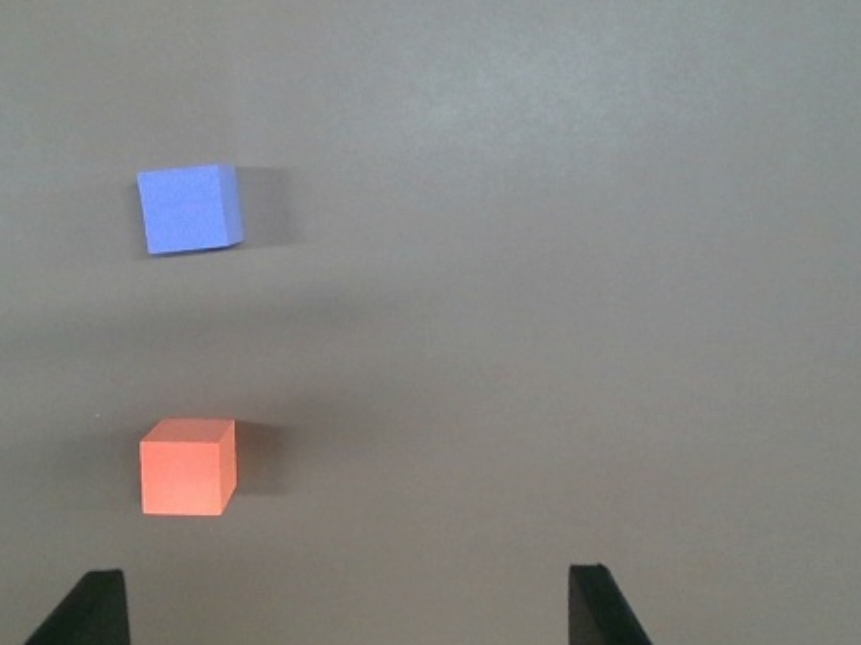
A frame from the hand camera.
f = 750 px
| the orange block at (189, 469) forward offset from the fingertips along the gripper's axis | 40.8cm |
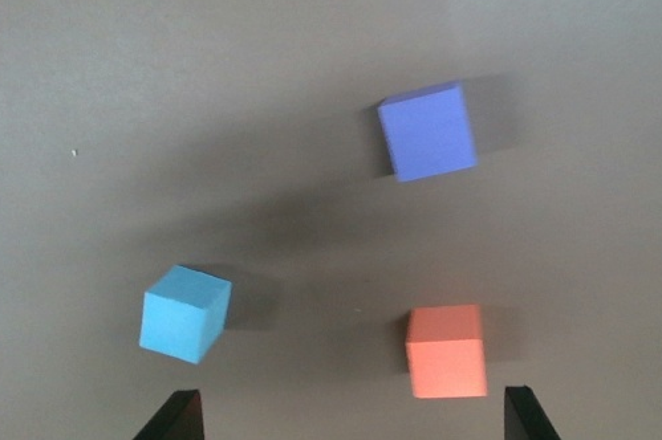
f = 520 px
| the blue block at (186, 306) forward offset from the fingertips along the gripper's axis | 29.9cm |
